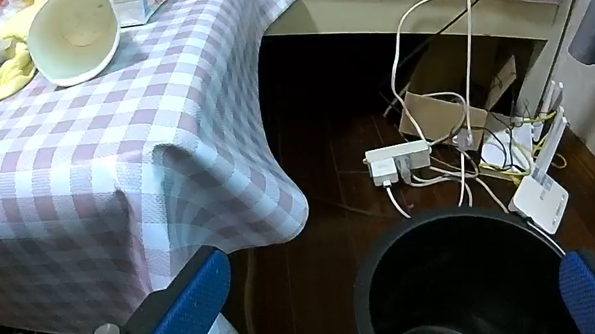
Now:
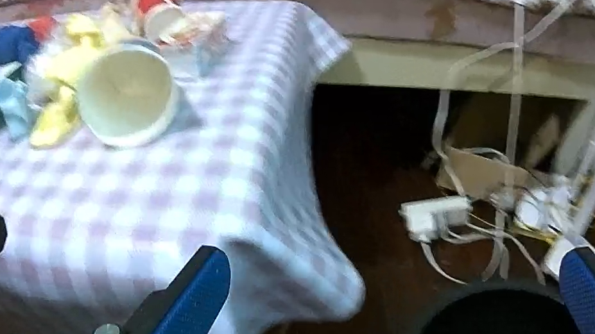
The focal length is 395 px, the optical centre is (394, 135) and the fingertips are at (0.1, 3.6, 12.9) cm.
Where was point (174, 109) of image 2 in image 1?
[120, 48]
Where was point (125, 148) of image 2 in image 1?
[74, 85]
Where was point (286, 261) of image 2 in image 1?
[222, 172]
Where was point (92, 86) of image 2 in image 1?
[42, 33]
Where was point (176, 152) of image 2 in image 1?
[120, 82]
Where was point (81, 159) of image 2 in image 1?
[34, 102]
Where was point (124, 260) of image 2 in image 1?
[66, 179]
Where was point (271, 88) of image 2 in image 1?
[213, 24]
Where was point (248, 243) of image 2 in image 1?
[180, 148]
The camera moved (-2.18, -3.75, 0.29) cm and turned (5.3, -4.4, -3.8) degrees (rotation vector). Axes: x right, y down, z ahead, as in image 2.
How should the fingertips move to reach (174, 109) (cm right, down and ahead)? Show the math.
Same point in image 1: (120, 48)
Lens distortion: too large to triangulate
Depth ≈ 24.3 cm
Right of the camera ≈ -15.3 cm
Down from the camera ≈ -1.8 cm
From the fingertips = (right, down, depth) - fingertips = (-15.3, -1.8, 24.3) - (0.1, 3.6, 12.9) = (-15.4, -5.4, 11.4) cm
Between the fingers? no
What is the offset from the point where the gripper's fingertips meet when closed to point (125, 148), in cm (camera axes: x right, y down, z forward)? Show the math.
Same point in image 1: (74, 85)
Lens distortion: too large to triangulate
Depth ≈ 22.7 cm
Right of the camera ≈ -18.6 cm
Down from the camera ≈ 0.9 cm
From the fingertips = (right, down, depth) - fingertips = (-18.6, 0.9, 22.7) - (0.1, 3.6, 12.9) = (-18.7, -2.7, 9.8) cm
Between the fingers? no
